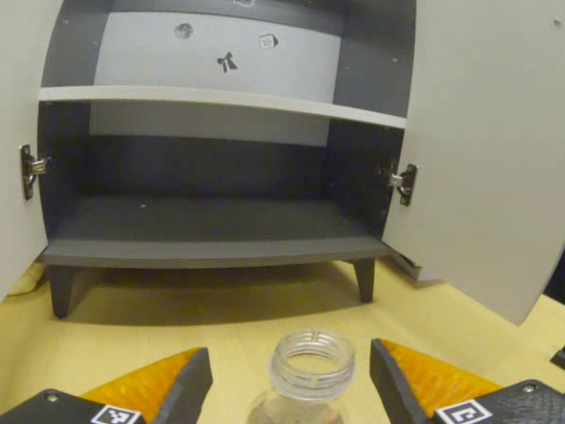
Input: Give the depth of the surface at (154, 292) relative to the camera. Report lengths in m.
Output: ~0.451 m
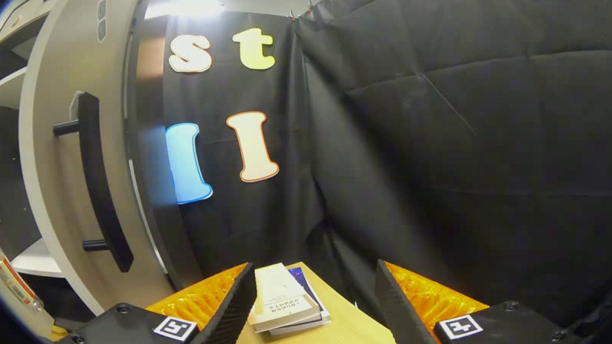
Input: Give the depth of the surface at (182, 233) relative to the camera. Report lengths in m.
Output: ~0.560 m
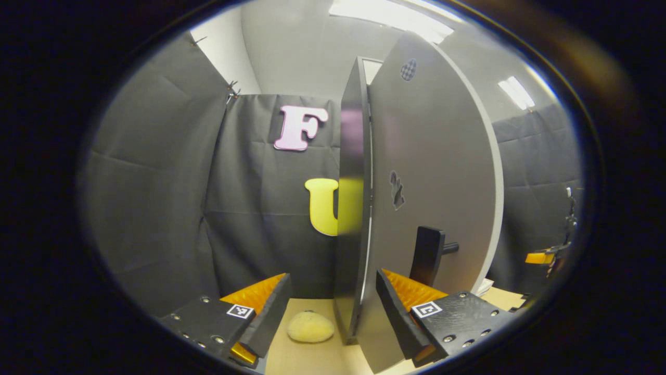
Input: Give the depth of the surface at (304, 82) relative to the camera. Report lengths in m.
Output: ~2.086 m
